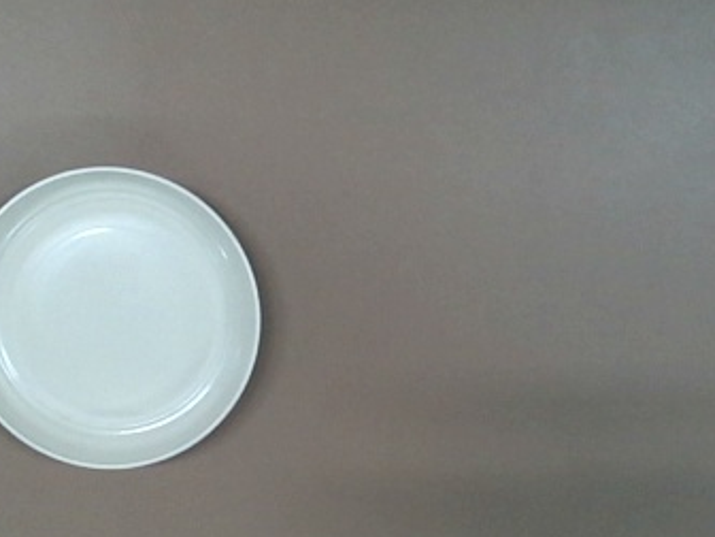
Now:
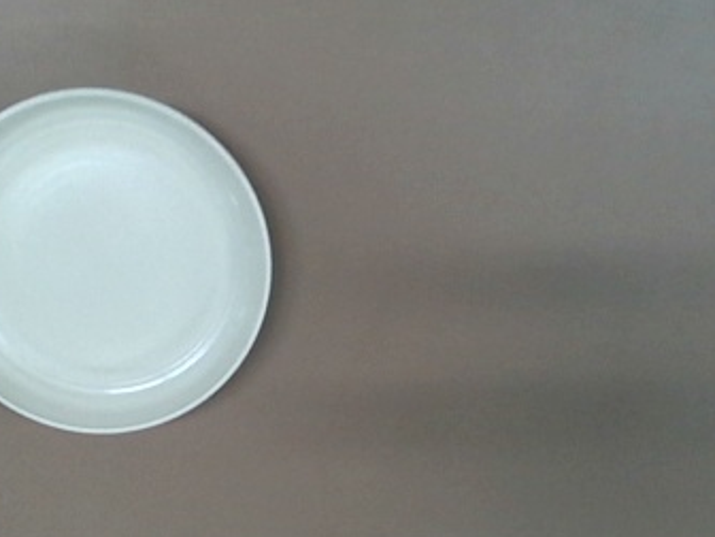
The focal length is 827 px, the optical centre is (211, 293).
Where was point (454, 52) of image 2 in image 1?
[416, 140]
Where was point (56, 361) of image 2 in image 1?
[70, 404]
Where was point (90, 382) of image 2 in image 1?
[100, 424]
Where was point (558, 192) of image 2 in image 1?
[509, 260]
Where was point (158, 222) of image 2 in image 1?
[163, 282]
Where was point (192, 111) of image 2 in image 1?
[194, 188]
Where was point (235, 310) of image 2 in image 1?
[229, 359]
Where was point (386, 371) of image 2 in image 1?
[363, 417]
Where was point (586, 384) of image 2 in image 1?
[541, 430]
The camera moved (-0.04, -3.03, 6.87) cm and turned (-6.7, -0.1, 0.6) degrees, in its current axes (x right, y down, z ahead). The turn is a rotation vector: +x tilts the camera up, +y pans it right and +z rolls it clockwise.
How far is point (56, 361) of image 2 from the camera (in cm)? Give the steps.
In image 1: (70, 404)
Lens distortion: small
Without the rotation = (70, 404) rotated by (6.7, 0.1, -0.6) degrees = (73, 308)
Parallax in y = 308 - 361 = -53 px
Pixels from centre = 308 - 293 = 15 px
Depth = (focal length · move down - pixels from centre · move ahead) / parallax = (827 · (-3.03) - 15 · 6.87) / (-53) = (-2505.81 - 103.05) / (-53) = -2608.86 / (-53) = 49.2 cm
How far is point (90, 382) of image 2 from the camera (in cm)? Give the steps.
In image 1: (100, 424)
Lens distortion: small
Without the rotation = (100, 424) rotated by (6.7, 0.1, -0.6) degrees = (104, 327)
Parallax in y = 327 - 382 = -55 px
Pixels from centre = 327 - 293 = 34 px
Depth = (focal length · move down - pixels from centre · move ahead) / parallax = (827 · (-3.03) - 34 · 6.87) / (-55) = (-2505.81 - 233.58) / (-55) = -2739.39 / (-55) = 49.8 cm
